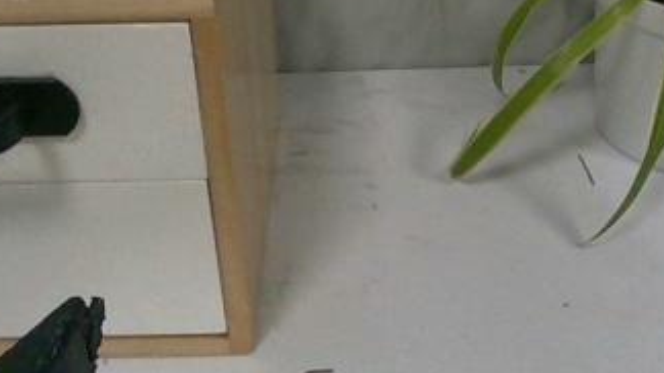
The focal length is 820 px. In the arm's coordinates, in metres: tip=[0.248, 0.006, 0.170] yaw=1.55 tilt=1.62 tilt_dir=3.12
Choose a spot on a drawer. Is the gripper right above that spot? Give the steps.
Drawer: pixel (136, 62)
Where the gripper would land: below the picture
Error right in the picture ≈ -0.093 m
Error up in the picture ≈ 0.238 m
Picture right, in the arm's axes = (cos(yaw), sin(yaw)) = (cos(1.55), sin(1.55)) = (0.021, 1.000)
Picture up, in the arm's axes = (-sin(yaw), cos(yaw)) = (-1.000, 0.021)
Move = error right × picture right + error up × picture up = -0.093 × (0.021, 1.000) + 0.238 × (-1.000, 0.021) = (-0.240, -0.088) m
Goal = tip + move = (0.248, 0.006) + (-0.240, -0.088) = (0.008, -0.082) m
Distance to move = √((-0.240)² + (-0.088)²) = 0.256 m
Lined up (within 0.02 m)? 0.256 ≥ 0.02, so no
